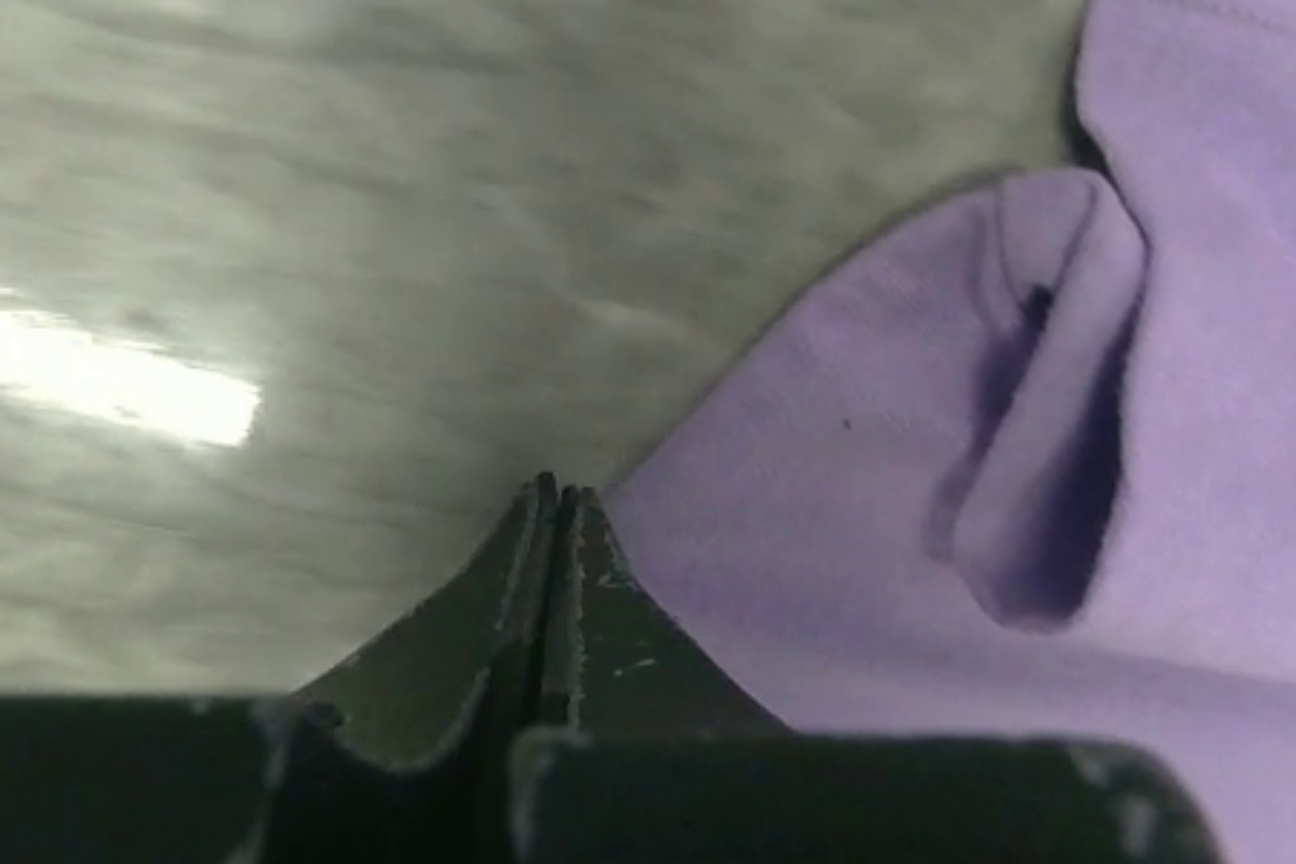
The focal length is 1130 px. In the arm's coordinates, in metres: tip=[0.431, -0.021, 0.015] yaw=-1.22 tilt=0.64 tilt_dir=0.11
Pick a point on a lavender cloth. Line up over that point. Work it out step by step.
Lavender cloth: pixel (1150, 462)
Where the gripper would land: (558, 501)
Error right in the picture ~ 0.074 m
Error up in the picture ~ 0.009 m
Picture right, in the arm's axes = (cos(yaw), sin(yaw)) = (cos(-1.22), sin(-1.22)) = (0.344, -0.939)
Picture up, in the arm's axes = (-sin(yaw), cos(yaw)) = (0.939, 0.344)
Move = error right * picture right + error up * picture up = 0.074 * (0.344, -0.939) + 0.009 * (0.939, 0.344) = (0.034, -0.066) m
Target = tip + move = (0.431, -0.021) + (0.034, -0.066) = (0.465, -0.087) m
Distance to move = sqrt(0.034**2 + (-0.066)**2) = 0.074 m
Lined up before the move (within 0.02 m)? 0.074 >= 0.02, so no
